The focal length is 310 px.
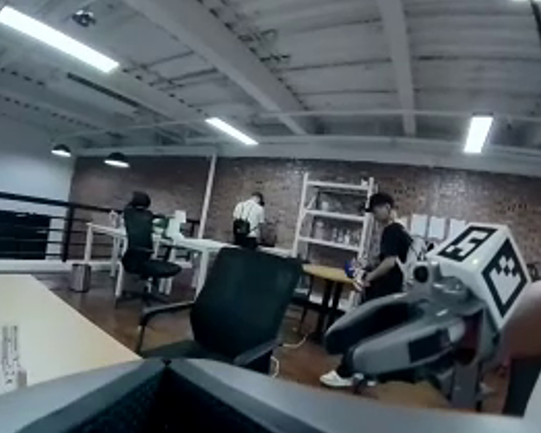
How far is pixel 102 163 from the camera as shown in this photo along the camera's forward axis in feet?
16.668

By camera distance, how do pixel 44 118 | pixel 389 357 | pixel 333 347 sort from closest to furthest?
pixel 389 357 → pixel 333 347 → pixel 44 118

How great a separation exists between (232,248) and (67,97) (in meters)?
4.386

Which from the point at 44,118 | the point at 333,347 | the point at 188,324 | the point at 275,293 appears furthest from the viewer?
the point at 44,118

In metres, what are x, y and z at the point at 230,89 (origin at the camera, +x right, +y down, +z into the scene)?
(-0.461, -1.675, 3.964)

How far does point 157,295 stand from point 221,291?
2.098 metres

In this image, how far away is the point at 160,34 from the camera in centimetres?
275.6

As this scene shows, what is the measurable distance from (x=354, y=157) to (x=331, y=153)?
32.7 cm

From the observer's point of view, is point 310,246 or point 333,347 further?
point 310,246

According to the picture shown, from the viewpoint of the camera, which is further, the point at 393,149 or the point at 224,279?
the point at 393,149

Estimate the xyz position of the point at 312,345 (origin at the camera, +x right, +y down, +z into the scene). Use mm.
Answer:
(459, 1259, 3117)

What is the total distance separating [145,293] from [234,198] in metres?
2.579

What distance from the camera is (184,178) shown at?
5168 millimetres

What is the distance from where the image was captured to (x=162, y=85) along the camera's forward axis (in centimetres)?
395.7

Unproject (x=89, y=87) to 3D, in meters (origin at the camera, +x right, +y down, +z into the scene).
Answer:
(-2.519, -1.934, 3.787)

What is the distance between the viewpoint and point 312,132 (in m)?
4.653

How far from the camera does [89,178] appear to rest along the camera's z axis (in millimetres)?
5032

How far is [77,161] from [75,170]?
175mm

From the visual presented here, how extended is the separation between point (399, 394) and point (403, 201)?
2570 millimetres

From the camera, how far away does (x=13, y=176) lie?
418.4 cm

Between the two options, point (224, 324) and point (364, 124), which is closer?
point (224, 324)

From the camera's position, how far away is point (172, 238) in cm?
365.5

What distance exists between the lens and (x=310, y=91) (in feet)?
12.538
